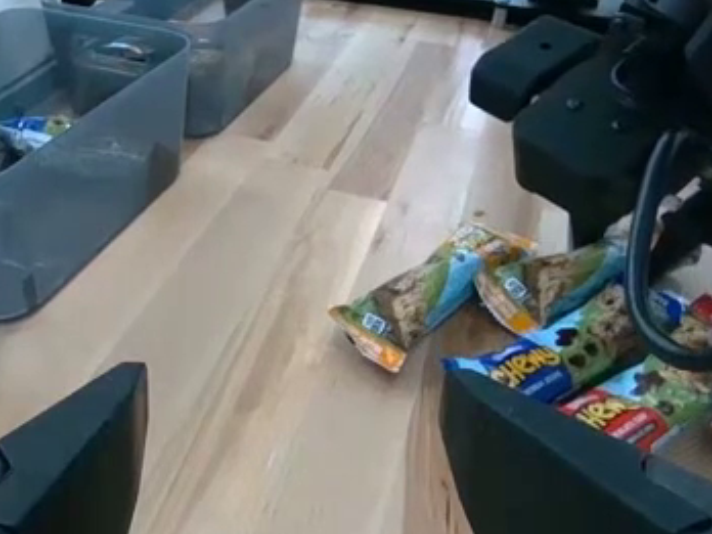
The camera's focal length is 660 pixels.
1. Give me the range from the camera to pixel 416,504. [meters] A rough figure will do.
0.25 m
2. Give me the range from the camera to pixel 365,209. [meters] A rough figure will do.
0.41 m
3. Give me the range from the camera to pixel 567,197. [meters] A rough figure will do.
0.26 m
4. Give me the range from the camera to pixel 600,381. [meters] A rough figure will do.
0.30 m
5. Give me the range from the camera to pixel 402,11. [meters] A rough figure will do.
0.72 m
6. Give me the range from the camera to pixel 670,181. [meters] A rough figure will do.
0.25 m
